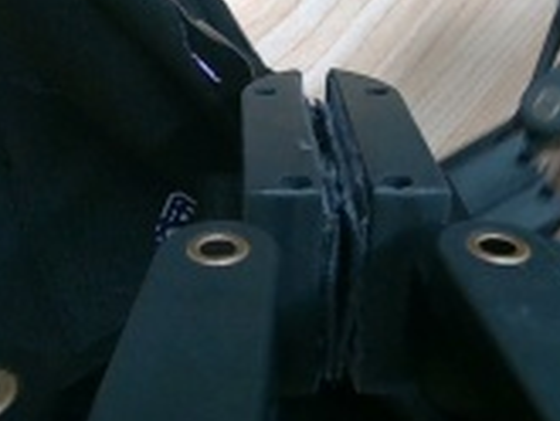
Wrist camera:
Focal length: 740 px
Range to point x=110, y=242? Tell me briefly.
Relative to the camera, point x=110, y=242 sits at a depth of 14.1 centimeters.
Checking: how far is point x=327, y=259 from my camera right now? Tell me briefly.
In this image, the depth of point x=327, y=259 is roughly 9.0 centimeters.
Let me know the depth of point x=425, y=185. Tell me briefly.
Measured from the camera, point x=425, y=185 is 8.5 centimeters away.
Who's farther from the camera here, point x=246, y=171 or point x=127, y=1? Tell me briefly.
Between point x=246, y=171 and point x=127, y=1, the one lying at greater depth is point x=127, y=1.
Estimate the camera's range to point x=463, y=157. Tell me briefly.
Point x=463, y=157 appears at a camera distance of 14.1 centimeters.
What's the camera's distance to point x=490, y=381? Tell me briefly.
The estimated depth of point x=490, y=381 from the camera is 6.4 centimeters.
